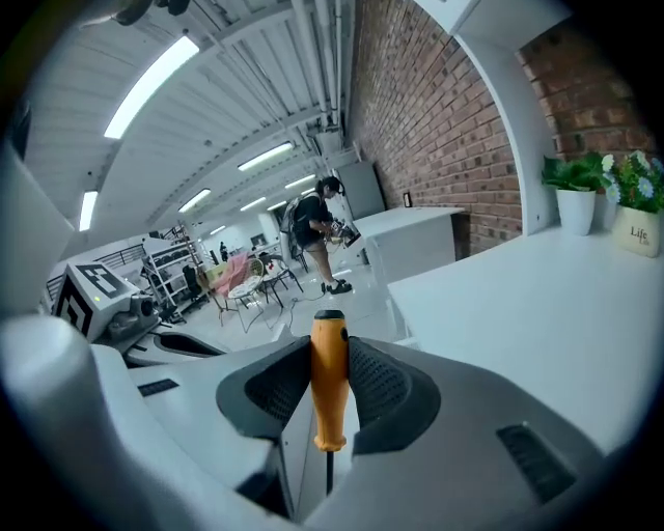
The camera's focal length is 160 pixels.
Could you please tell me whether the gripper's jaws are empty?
No, they aren't.

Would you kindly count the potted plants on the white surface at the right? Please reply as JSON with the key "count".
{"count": 2}

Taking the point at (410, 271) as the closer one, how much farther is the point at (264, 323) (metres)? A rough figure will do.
About 1.0 metres

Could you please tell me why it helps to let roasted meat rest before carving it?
Resting helps the meat keep more of its juices when it is cut.

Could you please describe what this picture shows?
A gripper holds an orange-handled screwdriver in a bright room with a brick wall, white counters and potted plants, while a person in dark clothes stands in the background.

